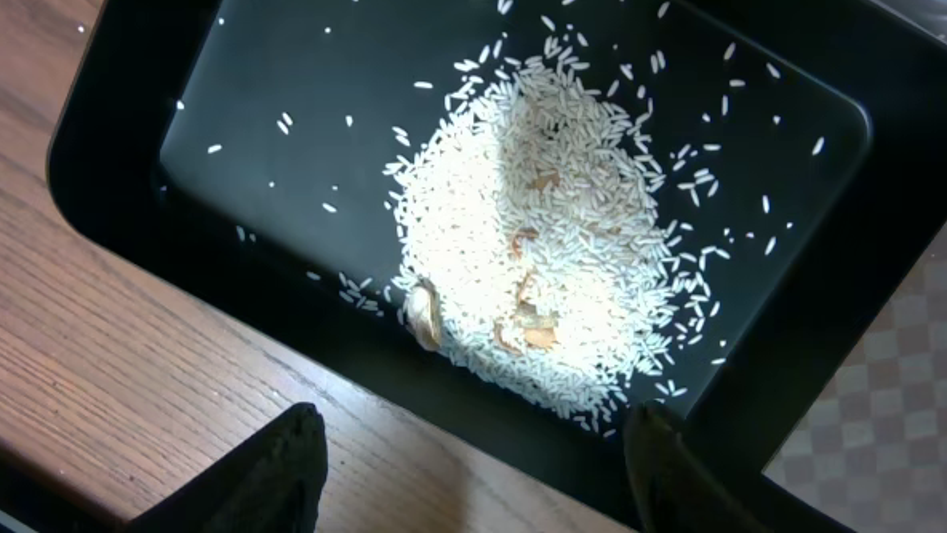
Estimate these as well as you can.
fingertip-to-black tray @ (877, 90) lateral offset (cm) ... right by 14.7
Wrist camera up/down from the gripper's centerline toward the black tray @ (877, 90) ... up
